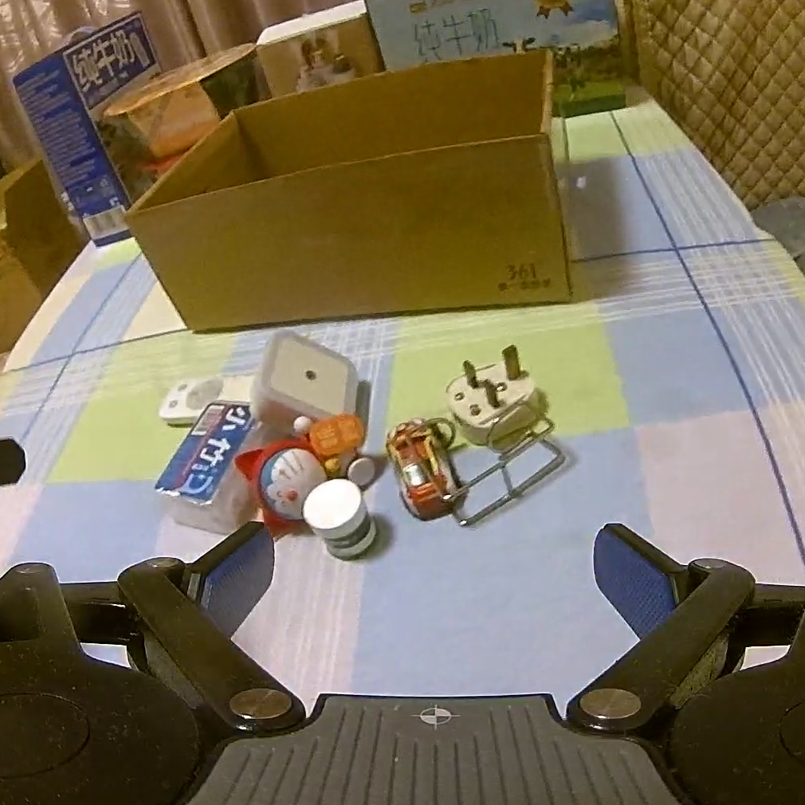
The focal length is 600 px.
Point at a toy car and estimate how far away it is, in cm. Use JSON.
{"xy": [416, 443], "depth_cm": 32.8}
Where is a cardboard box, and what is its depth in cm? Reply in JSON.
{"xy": [394, 191], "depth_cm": 36.9}
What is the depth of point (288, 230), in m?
0.405
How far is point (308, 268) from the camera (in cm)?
43.0
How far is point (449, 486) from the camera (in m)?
0.308
